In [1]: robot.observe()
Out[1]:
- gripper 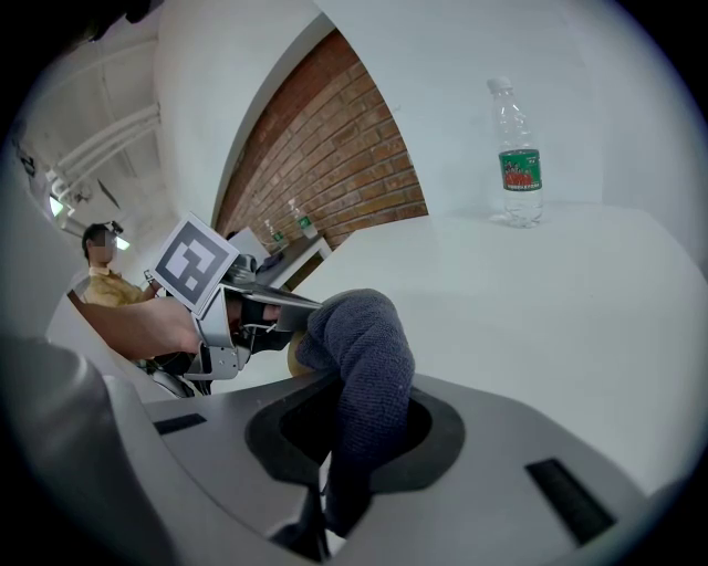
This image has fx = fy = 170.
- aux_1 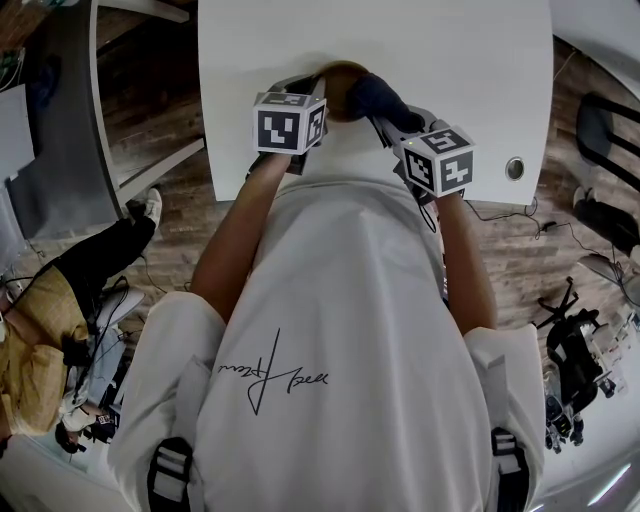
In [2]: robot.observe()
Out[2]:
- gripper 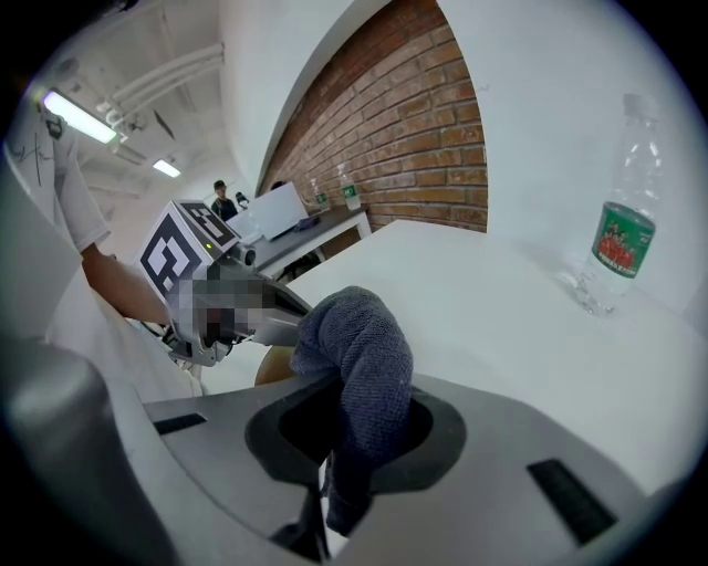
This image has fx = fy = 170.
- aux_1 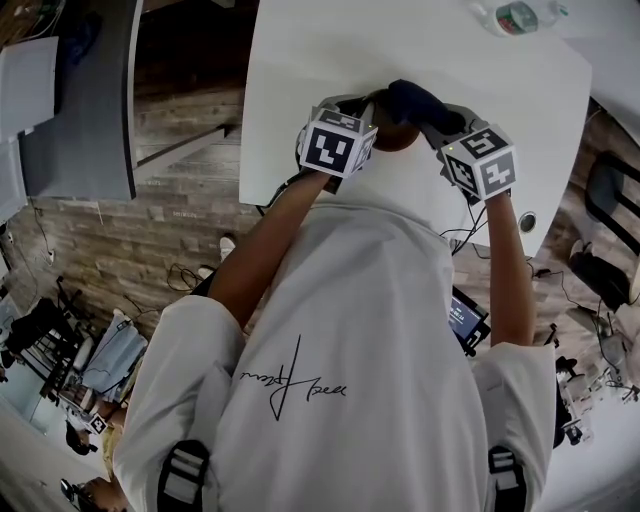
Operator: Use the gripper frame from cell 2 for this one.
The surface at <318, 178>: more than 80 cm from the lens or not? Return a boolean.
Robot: true
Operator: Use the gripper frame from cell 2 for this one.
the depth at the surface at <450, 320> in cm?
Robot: roughly 17.9 cm
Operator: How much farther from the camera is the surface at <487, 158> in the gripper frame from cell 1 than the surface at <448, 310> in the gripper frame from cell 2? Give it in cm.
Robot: 3.8 cm
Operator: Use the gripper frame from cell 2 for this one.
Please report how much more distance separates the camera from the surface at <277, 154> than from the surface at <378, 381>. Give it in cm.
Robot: roughly 123.4 cm
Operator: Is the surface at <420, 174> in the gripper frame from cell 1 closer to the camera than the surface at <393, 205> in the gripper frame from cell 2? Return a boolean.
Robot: true
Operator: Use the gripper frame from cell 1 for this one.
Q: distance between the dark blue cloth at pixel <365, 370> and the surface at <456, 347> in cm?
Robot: roughly 11.5 cm
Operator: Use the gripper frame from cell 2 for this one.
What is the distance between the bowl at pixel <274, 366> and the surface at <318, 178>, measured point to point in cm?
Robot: roughly 122.3 cm
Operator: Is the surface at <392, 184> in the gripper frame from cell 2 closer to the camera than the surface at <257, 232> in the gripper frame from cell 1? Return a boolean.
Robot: true
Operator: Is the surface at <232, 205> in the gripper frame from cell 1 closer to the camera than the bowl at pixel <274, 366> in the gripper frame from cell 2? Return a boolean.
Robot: false
